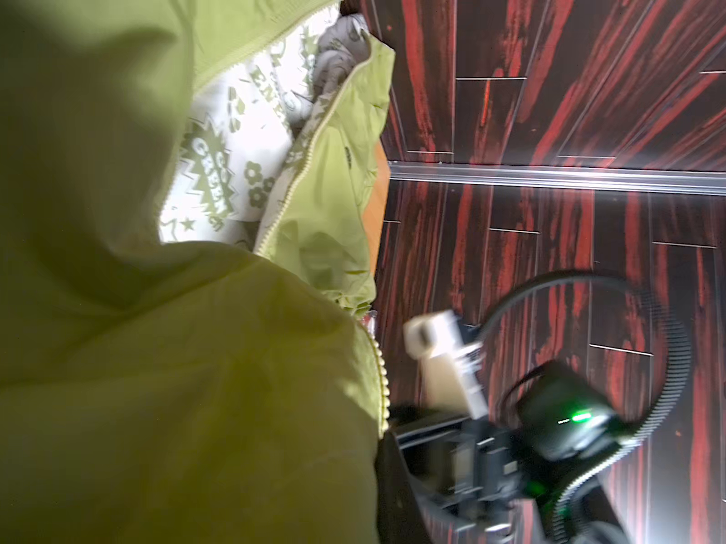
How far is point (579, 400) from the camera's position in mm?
229

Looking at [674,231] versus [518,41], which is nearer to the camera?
[518,41]

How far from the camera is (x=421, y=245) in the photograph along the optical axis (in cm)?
77.6

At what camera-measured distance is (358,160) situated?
40.5cm

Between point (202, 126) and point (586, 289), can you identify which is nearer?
point (202, 126)

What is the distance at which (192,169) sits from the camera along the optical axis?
0.198m

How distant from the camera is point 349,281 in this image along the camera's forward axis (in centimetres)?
38.6

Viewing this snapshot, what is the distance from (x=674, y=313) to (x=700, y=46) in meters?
0.463

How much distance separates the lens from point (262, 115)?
0.251 m

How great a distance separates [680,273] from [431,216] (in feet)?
1.733

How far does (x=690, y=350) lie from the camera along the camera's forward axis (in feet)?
1.932

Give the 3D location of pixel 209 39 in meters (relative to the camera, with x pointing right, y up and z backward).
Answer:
(-0.089, 0.127, -0.183)

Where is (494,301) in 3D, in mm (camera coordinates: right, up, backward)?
(308, -65, -703)

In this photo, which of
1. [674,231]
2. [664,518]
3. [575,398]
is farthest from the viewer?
[674,231]

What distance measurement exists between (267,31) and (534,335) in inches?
27.47

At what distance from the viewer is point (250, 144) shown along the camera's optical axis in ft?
0.841

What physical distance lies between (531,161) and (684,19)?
1.114 ft

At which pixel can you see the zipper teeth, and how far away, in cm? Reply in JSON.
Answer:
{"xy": [286, 201], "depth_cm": 24.0}
